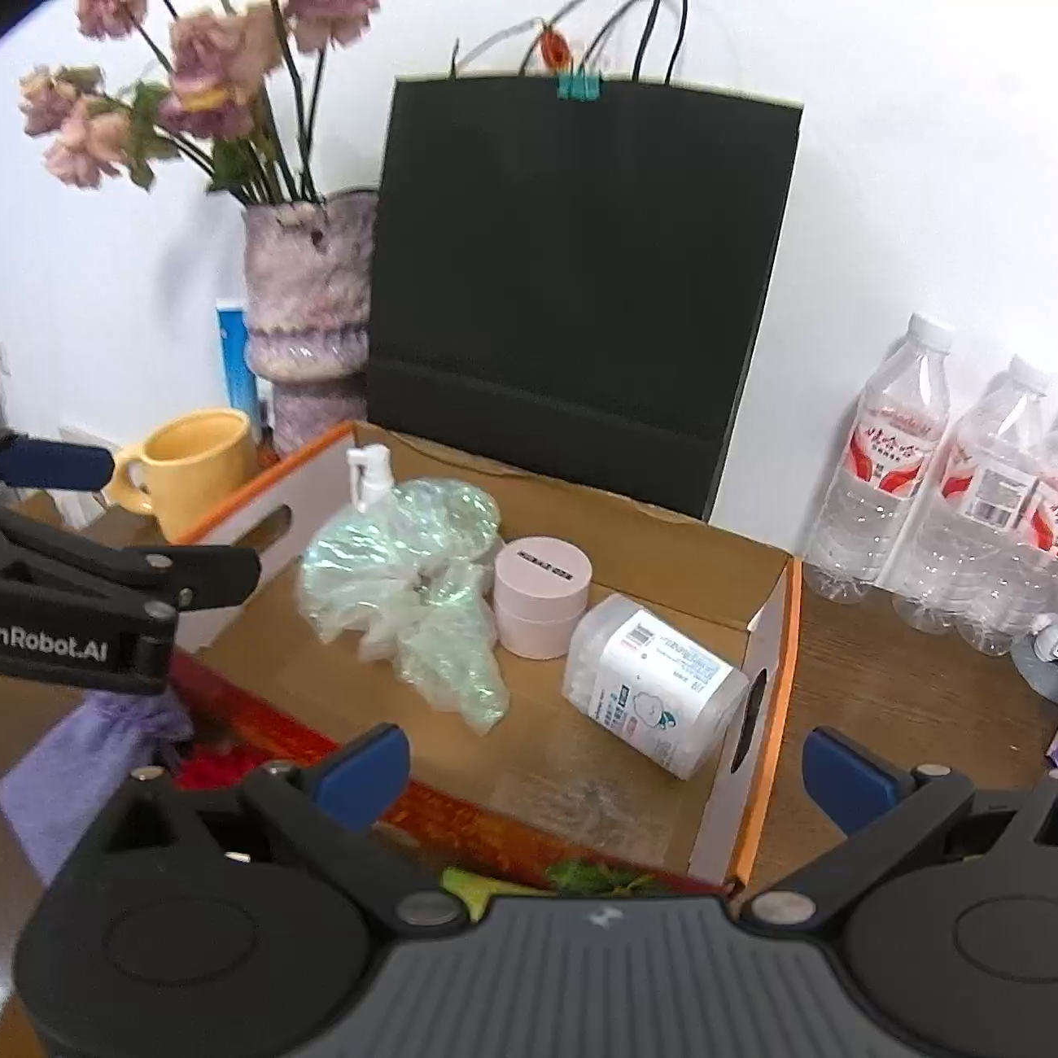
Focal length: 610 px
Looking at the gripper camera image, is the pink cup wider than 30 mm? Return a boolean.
True

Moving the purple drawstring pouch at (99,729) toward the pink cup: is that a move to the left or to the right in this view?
Right.

